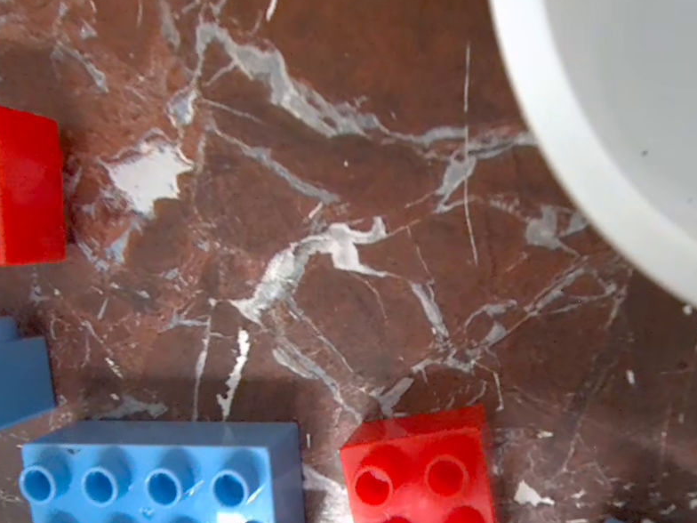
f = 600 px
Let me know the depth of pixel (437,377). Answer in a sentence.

The range from the camera to pixel (437,377) is 14.3cm.

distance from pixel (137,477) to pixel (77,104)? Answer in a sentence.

Taking depth into account, pixel (137,477) and pixel (77,104) are 8.7cm apart.

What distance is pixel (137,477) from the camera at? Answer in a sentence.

The depth of pixel (137,477) is 14.5cm.

